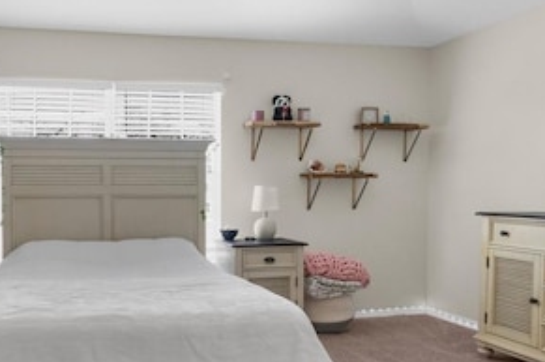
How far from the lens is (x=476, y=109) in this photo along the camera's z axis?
5.40 metres

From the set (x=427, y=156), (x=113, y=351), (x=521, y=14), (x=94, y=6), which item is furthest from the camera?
(x=427, y=156)

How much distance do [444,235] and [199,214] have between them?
236 cm

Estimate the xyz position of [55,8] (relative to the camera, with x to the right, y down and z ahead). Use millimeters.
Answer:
(-1667, -1325, 4205)

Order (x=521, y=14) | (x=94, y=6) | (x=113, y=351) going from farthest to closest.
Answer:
(x=521, y=14) → (x=94, y=6) → (x=113, y=351)

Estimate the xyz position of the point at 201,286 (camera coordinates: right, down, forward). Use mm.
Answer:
(-413, 594, 3198)

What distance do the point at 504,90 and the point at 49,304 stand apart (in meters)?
4.06

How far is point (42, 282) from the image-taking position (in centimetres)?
311

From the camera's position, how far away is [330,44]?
557 centimetres

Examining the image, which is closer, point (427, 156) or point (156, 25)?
point (156, 25)

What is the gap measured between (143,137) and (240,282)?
1.93 meters

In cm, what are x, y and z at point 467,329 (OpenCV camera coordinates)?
(158, 126, 524)

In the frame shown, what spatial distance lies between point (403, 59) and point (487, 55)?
0.78 m

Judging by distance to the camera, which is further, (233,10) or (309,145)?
(309,145)

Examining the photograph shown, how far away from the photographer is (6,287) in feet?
9.47

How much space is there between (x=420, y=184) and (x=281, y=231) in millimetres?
1445

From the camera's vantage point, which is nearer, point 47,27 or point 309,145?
point 47,27

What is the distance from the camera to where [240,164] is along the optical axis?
519cm

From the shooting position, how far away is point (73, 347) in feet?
7.52

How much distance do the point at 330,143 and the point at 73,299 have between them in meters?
3.32

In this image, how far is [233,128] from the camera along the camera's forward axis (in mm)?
5177

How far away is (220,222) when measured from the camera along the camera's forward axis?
16.7ft

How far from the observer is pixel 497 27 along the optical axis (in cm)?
523
